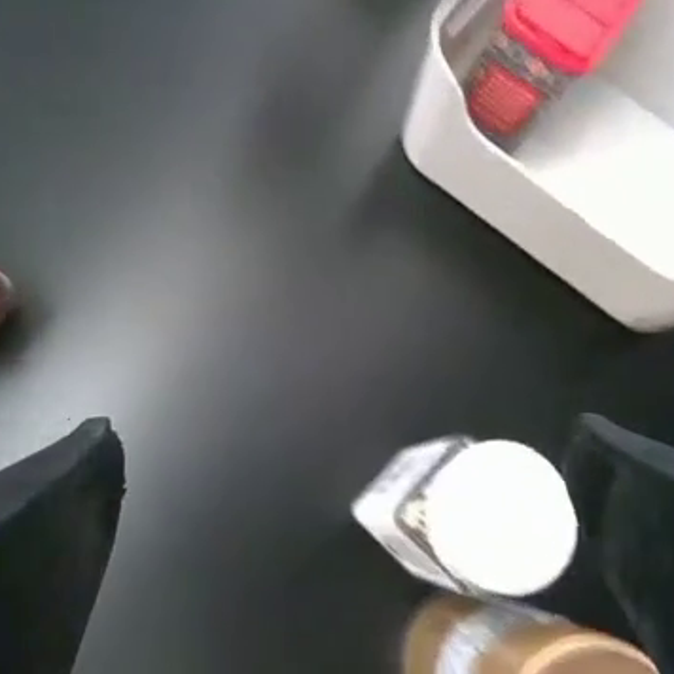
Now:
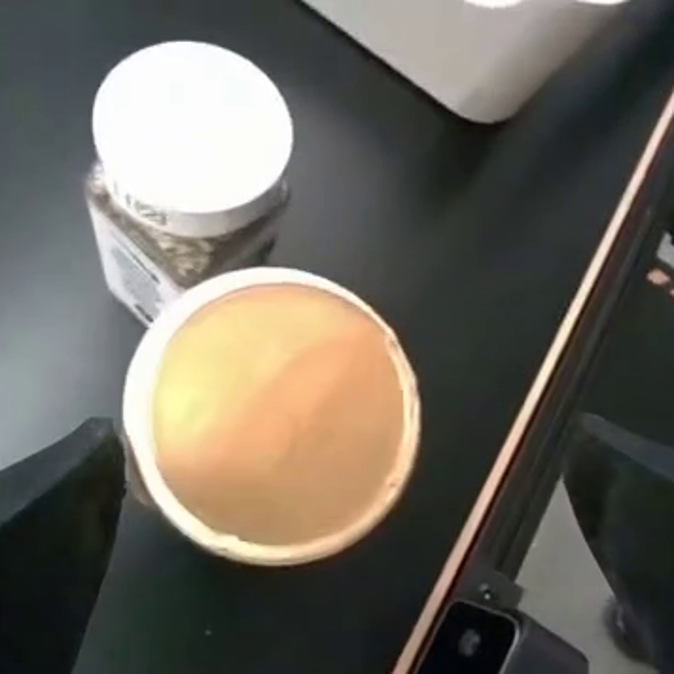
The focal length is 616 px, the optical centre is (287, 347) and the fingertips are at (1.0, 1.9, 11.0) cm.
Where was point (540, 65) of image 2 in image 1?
out of view
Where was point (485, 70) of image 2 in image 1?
[657, 311]
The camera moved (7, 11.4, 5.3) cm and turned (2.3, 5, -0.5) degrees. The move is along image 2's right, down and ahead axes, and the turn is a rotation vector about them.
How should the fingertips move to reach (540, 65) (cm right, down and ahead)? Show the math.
In image 1: out of view, so can't triangulate
Estimated depth ≈ 25.0 cm
Right of the camera ≈ 10.4 cm
Down from the camera ≈ -11.6 cm
Offset = (right, down, depth) - fingertips = (10.4, -11.6, 25.0) - (1.0, 1.9, 11.0) = (9.4, -13.5, 14.0) cm
Between the fingers? no
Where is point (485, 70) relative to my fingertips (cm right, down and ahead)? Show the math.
In image 1: (657, 311)
Lens distortion: small
With the camera's turn undone = (657, 311) rotated by (-2.3, -5, 0.5) degrees = (587, 340)
Disparity in y = 340 - 70 = 270 px
Pixels from centre = 340 - 347 = -7 px
Depth = (focal length · move down - pixels from centre · move ahead) / disparity = (616 · 11.4 - (-7) · 5.3) / 270 = (7022.4 - (-37.1)) / 270 = 7059.5 / 270 = 26.1 cm
Right of the camera = (x - centre x) · depth / focal length = (485 - 287) · 26.1 / 616 = 8.4 cm
Down from the camera = (y - centre y) · depth / focal length = (70 - 347) · 26.1 / 616 = -11.7 cm
Offset = (right, down, depth) - fingertips = (8.4, -11.7, 26.1) - (1.0, 1.9, 11.0) = (7.4, -13.6, 15.1) cm
Between the fingers? no
